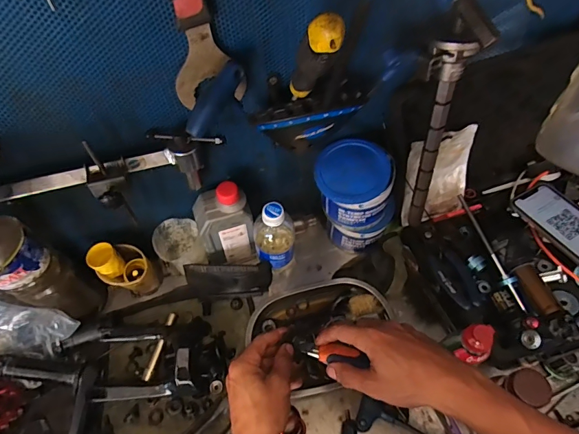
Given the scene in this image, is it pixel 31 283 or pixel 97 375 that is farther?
pixel 97 375

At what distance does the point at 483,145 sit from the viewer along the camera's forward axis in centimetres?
63.9

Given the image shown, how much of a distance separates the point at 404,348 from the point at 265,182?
0.313 m

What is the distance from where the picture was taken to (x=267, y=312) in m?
0.613

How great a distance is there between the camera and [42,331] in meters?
0.554

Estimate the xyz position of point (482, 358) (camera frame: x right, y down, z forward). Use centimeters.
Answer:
(22.6, 16.6, 45.3)

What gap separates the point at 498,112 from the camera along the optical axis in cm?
59.1

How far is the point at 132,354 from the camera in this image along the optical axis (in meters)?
0.583

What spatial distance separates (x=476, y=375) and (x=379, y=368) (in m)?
0.091

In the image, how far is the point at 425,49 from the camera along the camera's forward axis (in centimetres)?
41.2

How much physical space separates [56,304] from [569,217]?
2.465 feet

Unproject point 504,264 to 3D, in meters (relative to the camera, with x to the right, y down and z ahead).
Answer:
(0.303, 0.066, 0.546)

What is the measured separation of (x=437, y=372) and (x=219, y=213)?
12.94 inches

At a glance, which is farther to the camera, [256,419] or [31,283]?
[31,283]

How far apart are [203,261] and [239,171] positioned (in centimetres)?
15.8

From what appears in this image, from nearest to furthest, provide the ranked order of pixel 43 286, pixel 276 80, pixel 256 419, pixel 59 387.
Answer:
pixel 256 419 → pixel 276 80 → pixel 43 286 → pixel 59 387

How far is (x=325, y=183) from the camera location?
1.726 feet

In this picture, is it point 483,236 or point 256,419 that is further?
point 483,236

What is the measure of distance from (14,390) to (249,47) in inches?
22.87

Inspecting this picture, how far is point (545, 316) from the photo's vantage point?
20.03 inches

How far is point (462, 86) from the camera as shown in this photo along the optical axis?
0.512 metres

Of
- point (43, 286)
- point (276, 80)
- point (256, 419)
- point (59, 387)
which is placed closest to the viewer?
point (256, 419)

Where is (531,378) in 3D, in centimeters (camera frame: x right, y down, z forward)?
(26.3, 17.5, 41.9)
